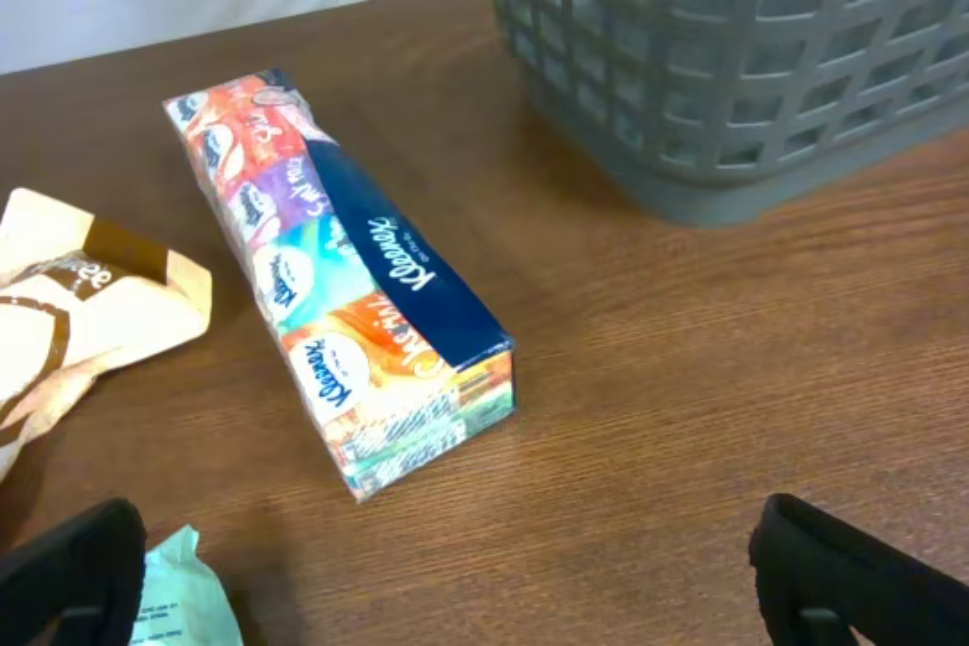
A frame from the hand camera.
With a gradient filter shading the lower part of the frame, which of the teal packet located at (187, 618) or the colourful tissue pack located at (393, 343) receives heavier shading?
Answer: the teal packet
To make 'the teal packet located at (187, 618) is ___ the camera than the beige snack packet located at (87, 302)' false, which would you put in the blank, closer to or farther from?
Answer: farther from
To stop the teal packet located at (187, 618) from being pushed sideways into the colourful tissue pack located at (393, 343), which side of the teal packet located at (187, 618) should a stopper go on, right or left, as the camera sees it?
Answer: right
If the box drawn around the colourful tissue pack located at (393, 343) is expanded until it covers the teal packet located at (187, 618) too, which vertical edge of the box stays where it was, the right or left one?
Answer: right
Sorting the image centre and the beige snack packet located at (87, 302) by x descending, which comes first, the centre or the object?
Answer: the centre
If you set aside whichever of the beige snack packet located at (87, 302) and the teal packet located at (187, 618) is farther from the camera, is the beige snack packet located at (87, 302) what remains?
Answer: no
